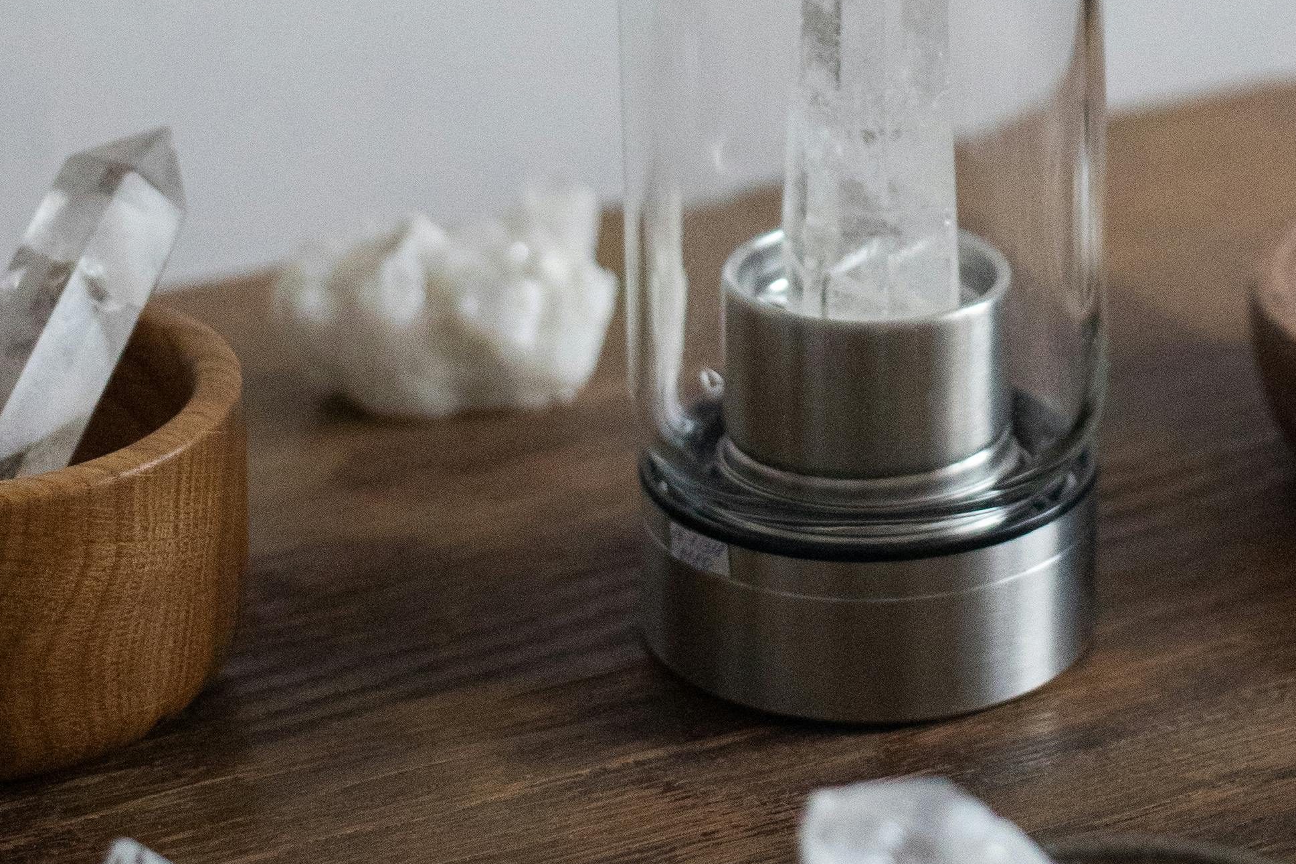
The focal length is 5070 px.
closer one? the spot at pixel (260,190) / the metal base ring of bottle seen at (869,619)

metal base ring of bottle seen at (869,619)

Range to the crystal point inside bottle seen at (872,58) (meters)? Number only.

0.72

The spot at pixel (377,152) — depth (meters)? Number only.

0.92

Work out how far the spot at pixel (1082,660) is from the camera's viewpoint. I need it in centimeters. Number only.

73

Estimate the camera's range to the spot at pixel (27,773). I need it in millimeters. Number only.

693

